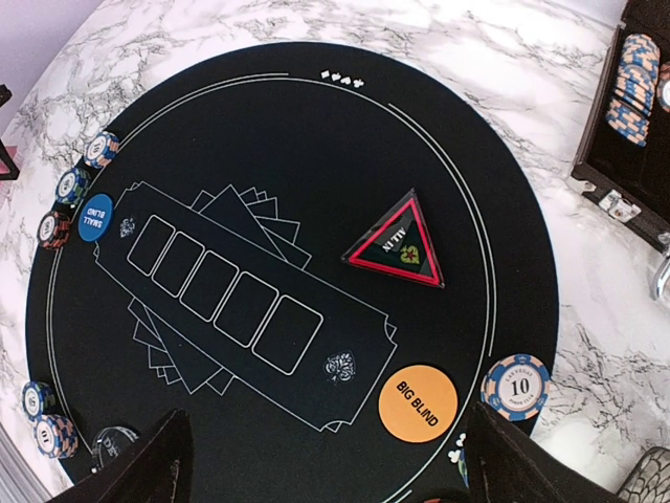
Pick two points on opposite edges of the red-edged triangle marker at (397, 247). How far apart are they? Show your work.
Physical span ≈ 5.6 cm
Endpoints: (348, 264), (430, 237)
Span in the image = √((430 − 348)² + (264 − 237)²) = 86 px
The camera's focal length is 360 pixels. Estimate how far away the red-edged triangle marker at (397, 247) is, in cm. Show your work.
Distance from the camera = focal length × physical span / span in the image = 360 × 5.6 / 86 = 23.4 cm
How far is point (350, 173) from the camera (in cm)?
26.0
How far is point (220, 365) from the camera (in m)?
0.237
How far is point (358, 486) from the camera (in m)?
0.195
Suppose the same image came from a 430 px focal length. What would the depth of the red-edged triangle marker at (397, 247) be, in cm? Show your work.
Distance from the camera = focal length × physical span / span in the image = 430 × 5.6 / 86 = 28.0 cm
